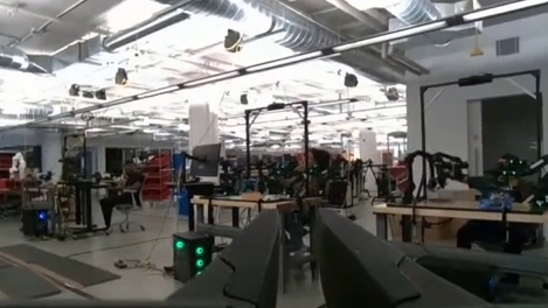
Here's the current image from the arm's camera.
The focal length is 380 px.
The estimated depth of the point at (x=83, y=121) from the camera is 5.33 m.
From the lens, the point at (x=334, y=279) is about 0.09 m away.
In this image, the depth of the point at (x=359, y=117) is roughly 5.58 m.
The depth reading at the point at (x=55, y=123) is 5.21 m.
